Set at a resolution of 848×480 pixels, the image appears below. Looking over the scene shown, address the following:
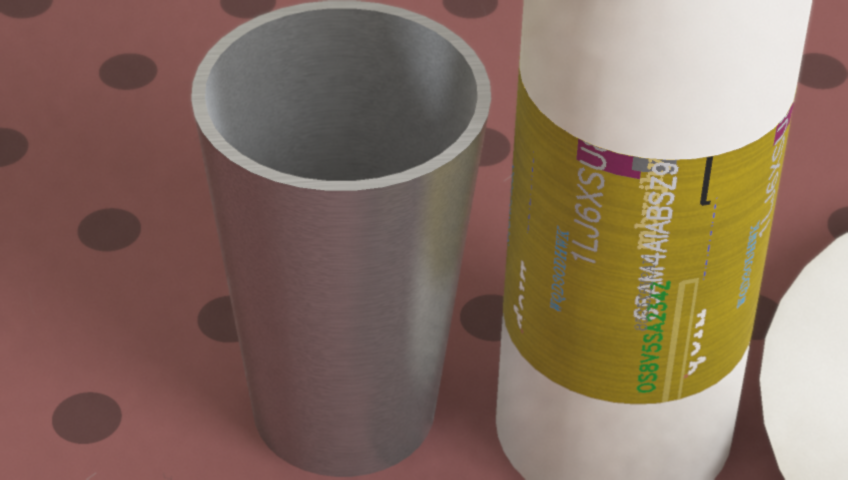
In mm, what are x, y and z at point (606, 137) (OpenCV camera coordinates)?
(38, -21, 436)

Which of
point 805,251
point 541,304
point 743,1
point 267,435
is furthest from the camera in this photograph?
point 805,251

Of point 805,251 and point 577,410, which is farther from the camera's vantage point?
point 805,251

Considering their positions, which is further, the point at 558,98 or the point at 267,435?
the point at 267,435

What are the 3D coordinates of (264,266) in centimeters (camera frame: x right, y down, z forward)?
(-3.5, 0.6, 46.9)

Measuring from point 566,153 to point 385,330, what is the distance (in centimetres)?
6.6

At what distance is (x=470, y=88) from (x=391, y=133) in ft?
0.124

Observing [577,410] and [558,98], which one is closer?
[558,98]

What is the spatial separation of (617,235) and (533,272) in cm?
3.1

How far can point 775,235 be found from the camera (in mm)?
589

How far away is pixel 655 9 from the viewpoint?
0.415 metres

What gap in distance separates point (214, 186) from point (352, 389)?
2.46 inches

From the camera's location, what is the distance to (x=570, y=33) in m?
0.426

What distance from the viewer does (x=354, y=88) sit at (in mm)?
502

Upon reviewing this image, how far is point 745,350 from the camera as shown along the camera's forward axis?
49.9cm

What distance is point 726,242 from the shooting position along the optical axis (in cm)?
45.8

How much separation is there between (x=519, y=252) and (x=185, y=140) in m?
0.164

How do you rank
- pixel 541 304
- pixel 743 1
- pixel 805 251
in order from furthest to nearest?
pixel 805 251 > pixel 541 304 > pixel 743 1

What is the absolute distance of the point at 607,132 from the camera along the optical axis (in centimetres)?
43.5

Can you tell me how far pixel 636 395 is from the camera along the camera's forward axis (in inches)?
19.10

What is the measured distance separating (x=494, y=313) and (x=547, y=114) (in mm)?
128

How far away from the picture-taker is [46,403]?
53.7cm

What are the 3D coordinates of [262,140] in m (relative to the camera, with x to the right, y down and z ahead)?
(-0.038, -0.024, 0.502)
